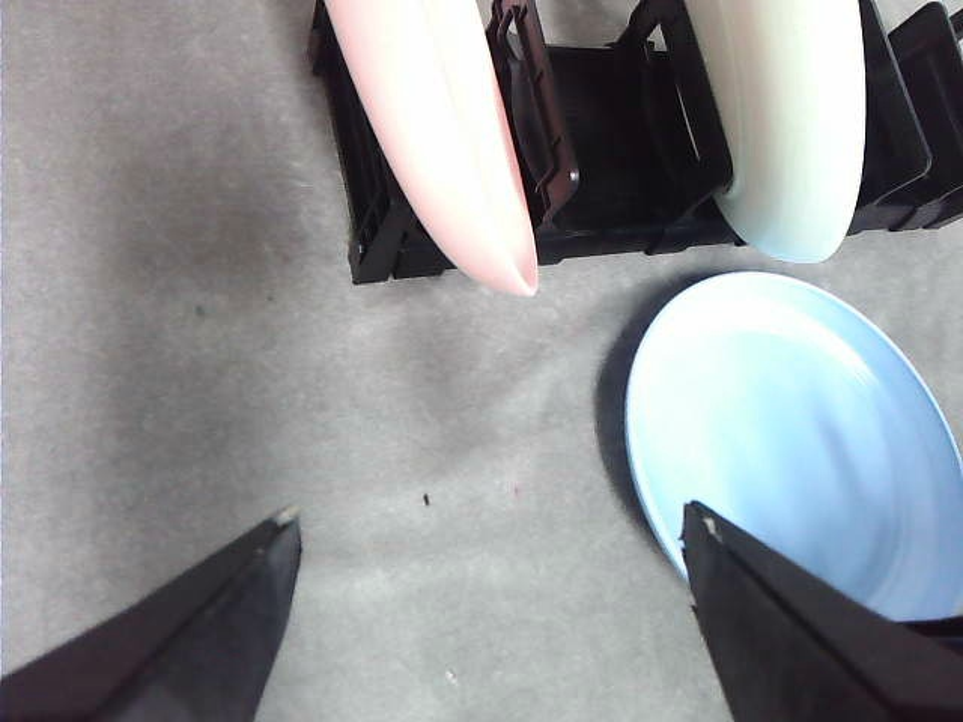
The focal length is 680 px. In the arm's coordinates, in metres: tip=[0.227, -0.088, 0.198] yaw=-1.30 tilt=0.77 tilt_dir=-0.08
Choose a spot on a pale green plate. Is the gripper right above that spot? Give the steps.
Pale green plate: pixel (790, 122)
Spot straight below the gripper: (358, 575)
Gap right in the picture ≈ 0.117 m
Gap up in the picture ≈ 0.144 m
Picture right, in the arm's axes = (cos(yaw), sin(yaw)) = (cos(-1.30), sin(-1.30)) = (0.267, -0.964)
Picture up, in the arm's axes = (-sin(yaw), cos(yaw)) = (0.964, 0.267)
Move = gap right × picture right + gap up × picture up = 0.117 × (0.267, -0.964) + 0.144 × (0.964, 0.267) = (0.170, -0.074) m
Goal = tip + move = (0.227, -0.088) + (0.170, -0.074) = (0.397, -0.162) m
Distance to move = √(0.170² + (-0.074)²) = 0.185 m
Lined up (within 0.02 m)? 0.185 ≥ 0.02, so no
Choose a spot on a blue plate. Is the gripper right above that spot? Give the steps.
Blue plate: pixel (798, 436)
Spot straight below the gripper: (358, 575)
Gap right in the picture ≈ 0.233 m
Gap up in the picture ≈ 0.076 m
Picture right, in the arm's axes = (cos(yaw), sin(yaw)) = (cos(-1.30), sin(-1.30)) = (0.267, -0.964)
Picture up, in the arm's axes = (-sin(yaw), cos(yaw)) = (0.964, 0.267)
Move = gap right × picture right + gap up × picture up = 0.233 × (0.267, -0.964) + 0.076 × (0.964, 0.267) = (0.135, -0.204) m
Goal = tip + move = (0.227, -0.088) + (0.135, -0.204) = (0.362, -0.292) m
Distance to move = √(0.135² + (-0.204)²) = 0.245 m
Lined up (within 0.02 m)? 0.245 ≥ 0.02, so no
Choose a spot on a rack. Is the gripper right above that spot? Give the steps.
Rack: pixel (602, 151)
Spot straight below the gripper: (358, 575)
Gap right in the picture ≈ 0.110 m
Gap up in the picture ≈ 0.216 m
Picture right, in the arm's axes = (cos(yaw), sin(yaw)) = (cos(-1.30), sin(-1.30)) = (0.267, -0.964)
Picture up, in the arm's axes = (-sin(yaw), cos(yaw)) = (0.964, 0.267)
Move = gap right × picture right + gap up × picture up = 0.110 × (0.267, -0.964) + 0.216 × (0.964, 0.267) = (0.238, -0.048) m
Goal = tip + move = (0.227, -0.088) + (0.238, -0.048) = (0.465, -0.136) m
Distance to move = √(0.238² + (-0.048)²) = 0.243 m
Lined up (within 0.02 m)? 0.243 ≥ 0.02, so no
